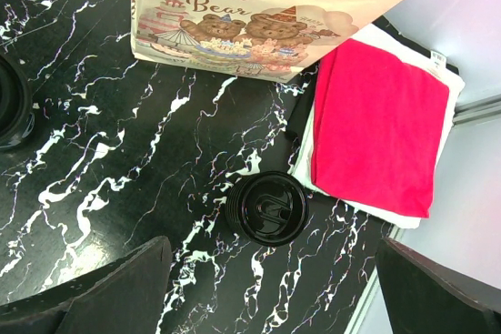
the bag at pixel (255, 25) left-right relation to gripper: left
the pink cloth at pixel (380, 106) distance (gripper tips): 43 cm
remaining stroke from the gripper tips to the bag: 28 cm
